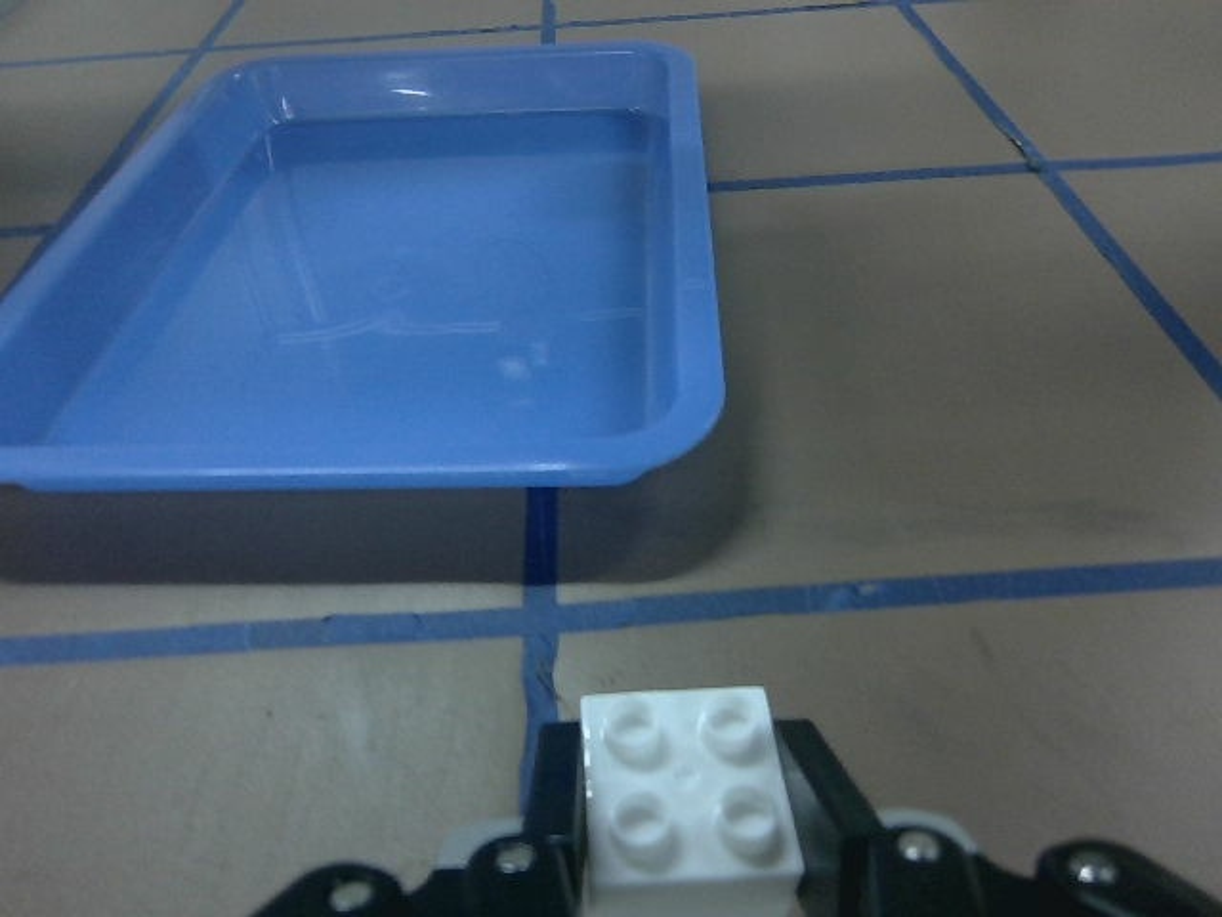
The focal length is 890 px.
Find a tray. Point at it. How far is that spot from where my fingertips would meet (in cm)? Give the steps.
Where the fingertips would meet: at (680, 778), depth ≈ 16.0 cm
Tray: at (379, 268), depth ≈ 39.3 cm
Ahead = object depth - fingertip depth = 39.3 - 16.0 = 23.3 cm
Right of the fingertips ≈ -11.6 cm
Down from the fingertips ≈ -14.2 cm
Total distance = √(ahead² + right² + down²) = √(23.3² + (-11.6)² + (-14.2)²) = 29.6 cm
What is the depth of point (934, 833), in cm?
11.7
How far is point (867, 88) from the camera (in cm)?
50.5
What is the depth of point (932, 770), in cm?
21.8
